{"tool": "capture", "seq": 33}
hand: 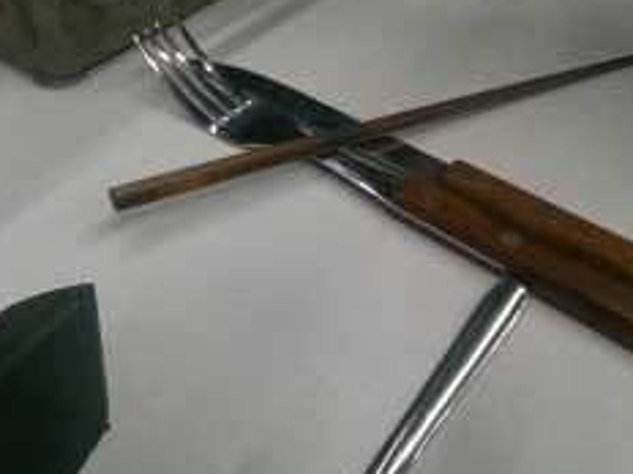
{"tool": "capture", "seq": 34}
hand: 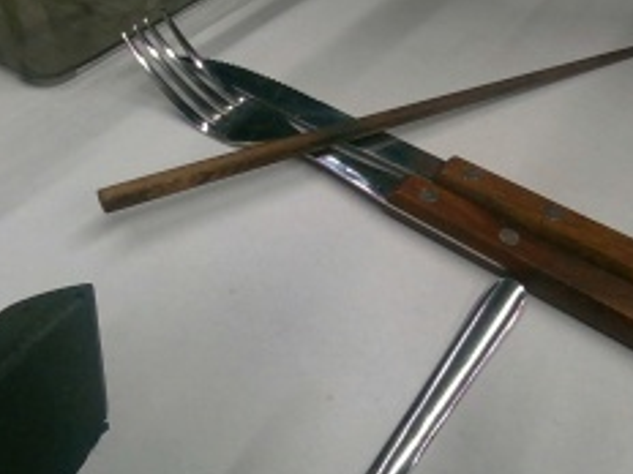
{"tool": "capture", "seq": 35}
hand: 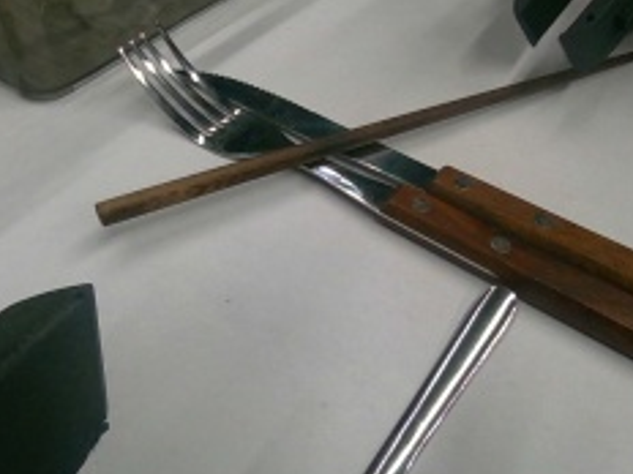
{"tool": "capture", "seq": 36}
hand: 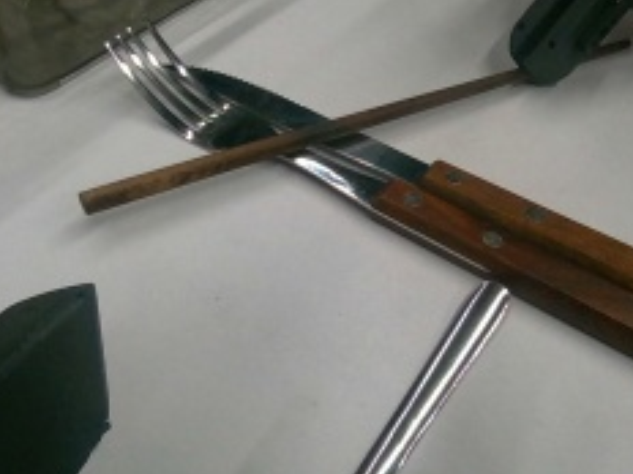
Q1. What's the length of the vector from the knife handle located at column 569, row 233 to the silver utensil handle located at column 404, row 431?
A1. 7.9 cm

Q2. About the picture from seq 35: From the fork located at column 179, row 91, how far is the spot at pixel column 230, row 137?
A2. 2.7 cm

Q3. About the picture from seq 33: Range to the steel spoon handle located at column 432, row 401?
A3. 14.4 cm

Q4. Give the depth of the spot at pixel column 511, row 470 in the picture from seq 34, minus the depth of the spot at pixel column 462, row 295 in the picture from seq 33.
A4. -3.7 cm

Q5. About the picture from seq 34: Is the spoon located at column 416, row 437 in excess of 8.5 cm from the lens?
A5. yes

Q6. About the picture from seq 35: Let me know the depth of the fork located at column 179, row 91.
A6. 21.0 cm

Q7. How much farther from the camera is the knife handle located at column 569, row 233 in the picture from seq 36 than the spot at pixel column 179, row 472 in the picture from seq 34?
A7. 4.8 cm

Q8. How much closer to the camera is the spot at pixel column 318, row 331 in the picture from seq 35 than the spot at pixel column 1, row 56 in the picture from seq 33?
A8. 5.7 cm

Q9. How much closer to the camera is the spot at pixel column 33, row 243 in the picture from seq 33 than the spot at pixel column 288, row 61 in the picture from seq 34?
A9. 7.1 cm

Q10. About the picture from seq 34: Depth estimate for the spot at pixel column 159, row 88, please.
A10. 21.3 cm

